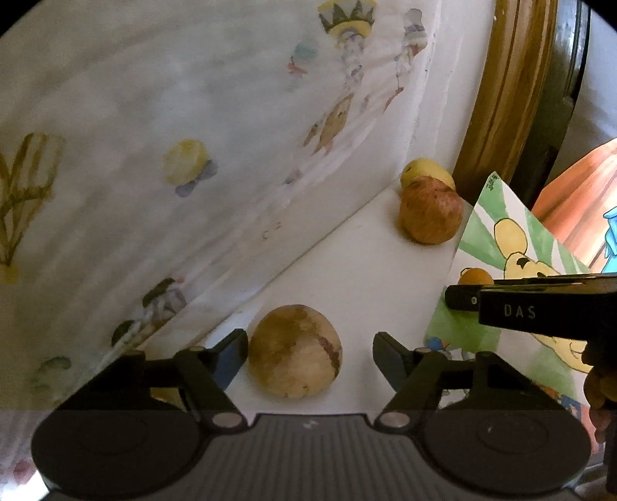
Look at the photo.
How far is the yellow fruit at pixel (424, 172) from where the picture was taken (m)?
Looks like 0.278 m.
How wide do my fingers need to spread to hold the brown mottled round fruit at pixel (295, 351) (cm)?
Roughly 4.6 cm.
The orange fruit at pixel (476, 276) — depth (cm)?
Roughly 21.3 cm.
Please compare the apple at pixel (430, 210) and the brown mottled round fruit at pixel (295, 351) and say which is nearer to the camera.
It looks like the brown mottled round fruit is nearer.
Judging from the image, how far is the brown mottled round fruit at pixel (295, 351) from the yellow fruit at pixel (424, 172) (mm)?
It comes to 244 mm.
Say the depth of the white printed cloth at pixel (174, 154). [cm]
It's 7.1 cm away.
